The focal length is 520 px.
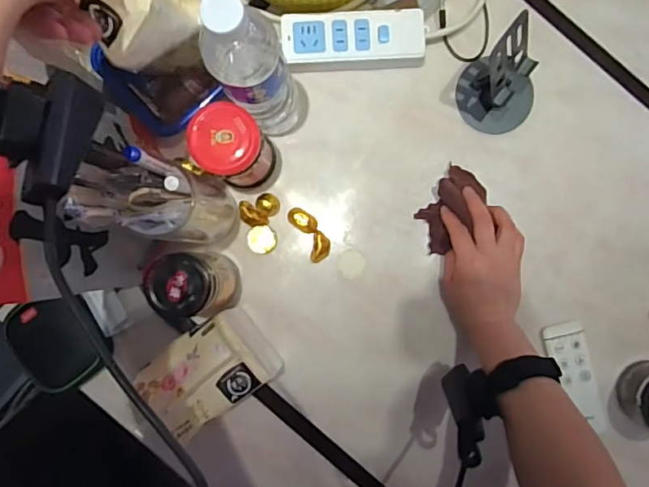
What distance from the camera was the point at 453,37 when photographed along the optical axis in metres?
0.59

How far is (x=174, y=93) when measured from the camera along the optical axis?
1.953 ft

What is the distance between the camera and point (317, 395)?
60.2cm

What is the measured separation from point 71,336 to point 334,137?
36.6 centimetres

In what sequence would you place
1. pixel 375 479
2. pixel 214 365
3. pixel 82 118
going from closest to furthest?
pixel 82 118 → pixel 214 365 → pixel 375 479

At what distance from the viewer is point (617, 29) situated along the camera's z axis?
59.5 centimetres

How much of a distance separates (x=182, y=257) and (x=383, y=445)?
314 mm

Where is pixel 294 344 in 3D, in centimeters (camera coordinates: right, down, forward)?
(-3.4, 11.8, 60.5)

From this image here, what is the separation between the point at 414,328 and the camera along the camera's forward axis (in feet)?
1.96

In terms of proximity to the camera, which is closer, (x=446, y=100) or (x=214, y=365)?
(x=214, y=365)

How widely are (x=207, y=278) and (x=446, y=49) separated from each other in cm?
37.2

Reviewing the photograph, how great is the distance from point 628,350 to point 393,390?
288mm

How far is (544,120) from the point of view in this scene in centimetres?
58.1

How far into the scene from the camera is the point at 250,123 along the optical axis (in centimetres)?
48.7

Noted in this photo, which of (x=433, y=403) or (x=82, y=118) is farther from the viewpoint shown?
(x=433, y=403)

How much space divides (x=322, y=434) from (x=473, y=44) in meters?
0.48

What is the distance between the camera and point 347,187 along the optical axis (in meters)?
0.61

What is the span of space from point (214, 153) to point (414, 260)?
0.25 m

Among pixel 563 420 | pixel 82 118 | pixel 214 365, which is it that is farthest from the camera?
pixel 214 365

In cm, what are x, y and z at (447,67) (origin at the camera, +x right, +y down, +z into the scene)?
(14.3, -20.4, 59.0)

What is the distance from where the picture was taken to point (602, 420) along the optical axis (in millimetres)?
575

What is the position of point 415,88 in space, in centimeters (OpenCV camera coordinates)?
(10.6, -18.1, 59.7)

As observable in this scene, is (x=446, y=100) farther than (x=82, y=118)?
Yes
